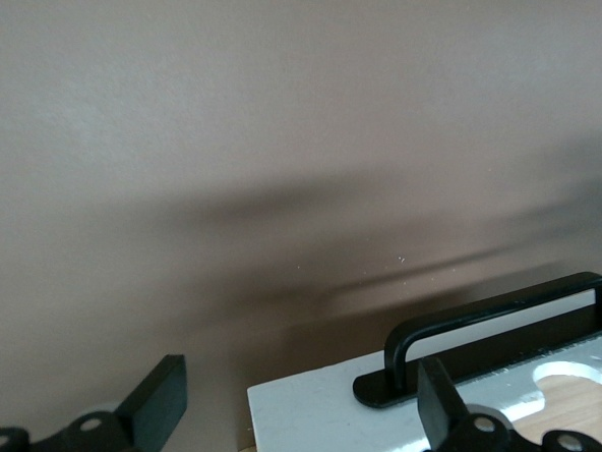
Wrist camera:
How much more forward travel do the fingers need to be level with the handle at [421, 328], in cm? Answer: Roughly 5.3 cm.
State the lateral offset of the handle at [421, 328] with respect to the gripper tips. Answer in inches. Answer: Right 2.4 in.
